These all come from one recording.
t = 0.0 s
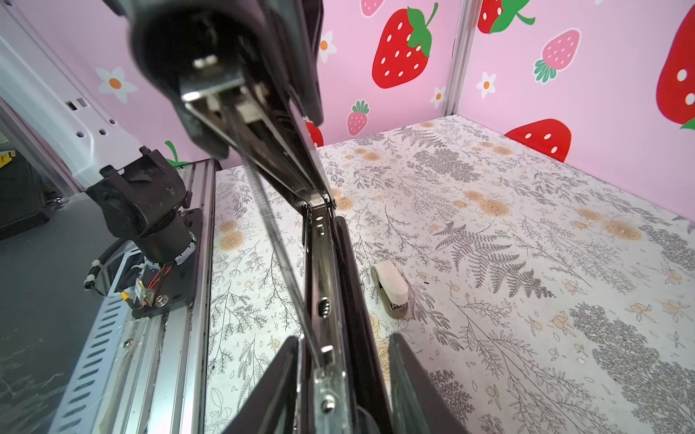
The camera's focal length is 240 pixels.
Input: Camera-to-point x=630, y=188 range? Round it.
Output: approximately 46 cm
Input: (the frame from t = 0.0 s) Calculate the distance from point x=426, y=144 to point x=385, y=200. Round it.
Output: approximately 25 cm
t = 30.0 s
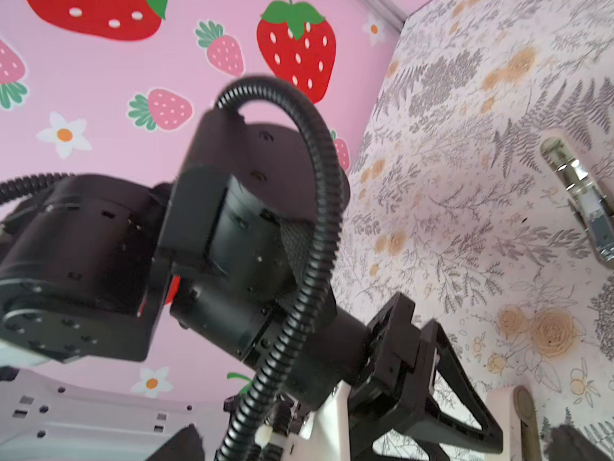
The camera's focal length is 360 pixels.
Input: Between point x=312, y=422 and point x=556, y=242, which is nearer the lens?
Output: point x=312, y=422
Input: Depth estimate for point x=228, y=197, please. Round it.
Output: approximately 15 cm
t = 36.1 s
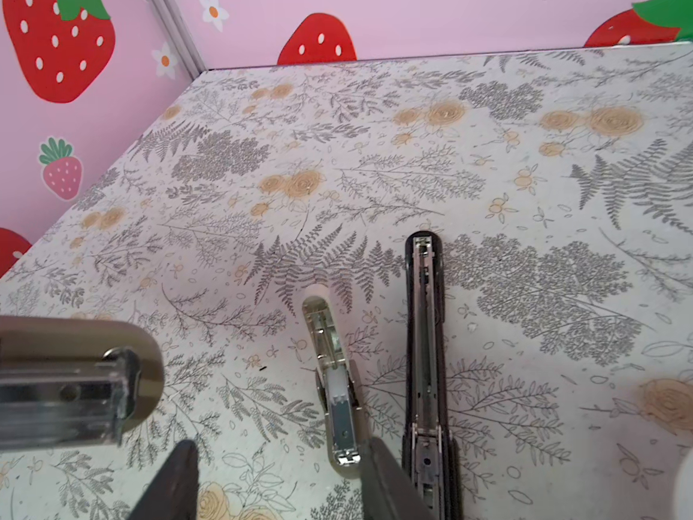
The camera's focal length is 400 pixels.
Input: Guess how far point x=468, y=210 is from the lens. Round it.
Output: approximately 37 cm
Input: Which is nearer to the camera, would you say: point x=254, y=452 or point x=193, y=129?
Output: point x=254, y=452
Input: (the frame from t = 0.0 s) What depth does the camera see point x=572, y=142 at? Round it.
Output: approximately 53 cm
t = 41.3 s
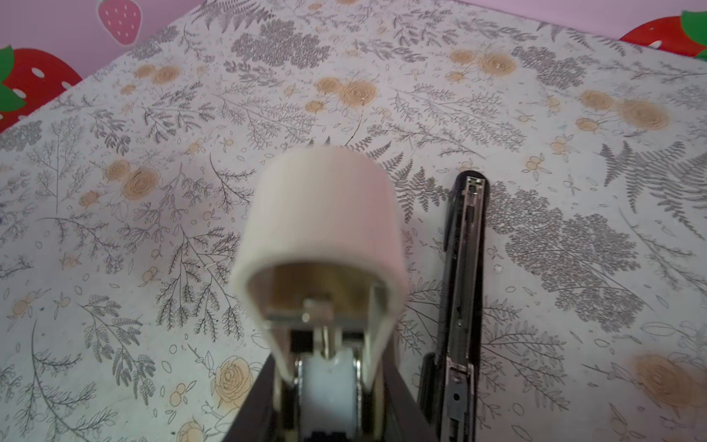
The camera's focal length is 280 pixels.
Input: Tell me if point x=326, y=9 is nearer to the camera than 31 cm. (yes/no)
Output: no
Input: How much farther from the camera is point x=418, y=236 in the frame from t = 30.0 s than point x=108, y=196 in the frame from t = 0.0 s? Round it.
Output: 19 cm
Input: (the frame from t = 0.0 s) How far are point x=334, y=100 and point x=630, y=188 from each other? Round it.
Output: approximately 65 cm
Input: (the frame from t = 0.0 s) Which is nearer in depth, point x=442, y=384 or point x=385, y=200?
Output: point x=442, y=384
